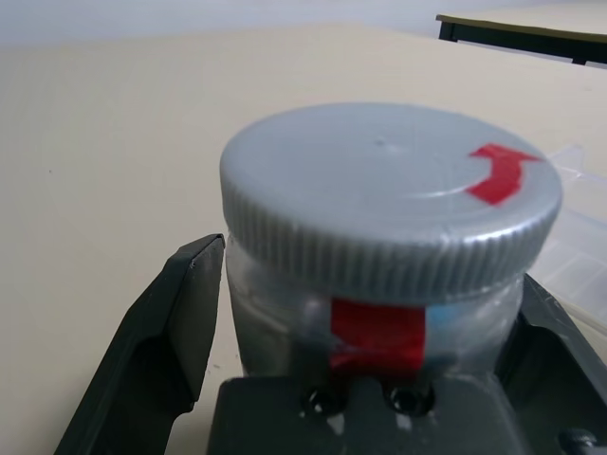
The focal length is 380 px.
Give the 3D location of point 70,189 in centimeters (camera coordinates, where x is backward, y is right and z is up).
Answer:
(-26.0, -16.4, 2.8)

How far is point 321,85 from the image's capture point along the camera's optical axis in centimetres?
48.2

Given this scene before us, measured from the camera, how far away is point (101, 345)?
0.16m

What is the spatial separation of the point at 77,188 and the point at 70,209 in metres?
0.03

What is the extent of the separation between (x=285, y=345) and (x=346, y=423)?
0.02 meters

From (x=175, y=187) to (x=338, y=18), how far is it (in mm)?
833

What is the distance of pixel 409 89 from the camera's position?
0.47 metres

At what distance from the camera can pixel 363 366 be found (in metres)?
0.06

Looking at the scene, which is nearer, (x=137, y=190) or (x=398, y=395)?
(x=398, y=395)

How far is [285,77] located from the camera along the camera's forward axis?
0.51 metres

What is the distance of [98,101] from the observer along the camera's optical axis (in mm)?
411

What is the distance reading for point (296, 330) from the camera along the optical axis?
2.67 inches

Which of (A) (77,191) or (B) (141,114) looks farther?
(B) (141,114)

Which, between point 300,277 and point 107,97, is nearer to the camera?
point 300,277

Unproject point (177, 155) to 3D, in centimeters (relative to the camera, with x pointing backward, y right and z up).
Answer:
(-30.6, -10.4, 6.0)

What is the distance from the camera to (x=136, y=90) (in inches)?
17.58

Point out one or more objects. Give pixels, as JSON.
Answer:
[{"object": "ribbed cap", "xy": [388, 204]}]

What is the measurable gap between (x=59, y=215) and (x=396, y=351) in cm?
24.2
